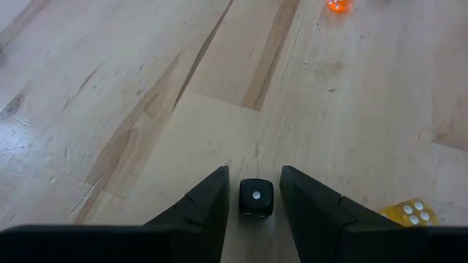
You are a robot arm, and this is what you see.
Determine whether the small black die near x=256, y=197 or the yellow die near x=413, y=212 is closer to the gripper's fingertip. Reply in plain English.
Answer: Considering the small black die near x=256, y=197 and the yellow die near x=413, y=212, the one nearest the gripper tips turns out to be the small black die.
